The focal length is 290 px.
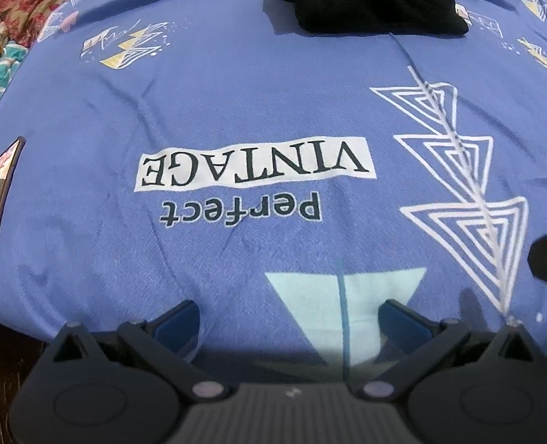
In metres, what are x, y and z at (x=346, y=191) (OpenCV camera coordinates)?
(0.043, -0.018, 0.166)

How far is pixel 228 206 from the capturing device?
171 mm

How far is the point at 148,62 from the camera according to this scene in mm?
263

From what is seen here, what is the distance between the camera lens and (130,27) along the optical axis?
342 millimetres

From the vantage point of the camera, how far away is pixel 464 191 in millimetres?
156

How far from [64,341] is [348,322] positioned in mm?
124

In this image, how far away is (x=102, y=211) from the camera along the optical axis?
0.178 metres

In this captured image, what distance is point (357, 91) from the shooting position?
0.684 ft

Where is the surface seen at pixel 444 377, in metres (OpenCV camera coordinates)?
(0.041, 0.038, 0.053)

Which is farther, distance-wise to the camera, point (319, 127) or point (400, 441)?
point (319, 127)

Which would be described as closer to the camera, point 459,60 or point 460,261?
point 460,261

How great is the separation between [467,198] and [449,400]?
14.9cm

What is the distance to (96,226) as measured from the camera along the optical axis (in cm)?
17.2

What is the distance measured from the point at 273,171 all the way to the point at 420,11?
27.6cm

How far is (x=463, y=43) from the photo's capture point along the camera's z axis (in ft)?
0.784

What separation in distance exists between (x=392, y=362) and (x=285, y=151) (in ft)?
0.467

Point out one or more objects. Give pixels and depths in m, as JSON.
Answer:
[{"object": "crumpled black fabric pants", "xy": [367, 0], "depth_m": 0.226}, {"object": "blue printed bedsheet", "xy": [246, 97], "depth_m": 0.216}]

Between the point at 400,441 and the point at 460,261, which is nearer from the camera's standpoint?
the point at 400,441
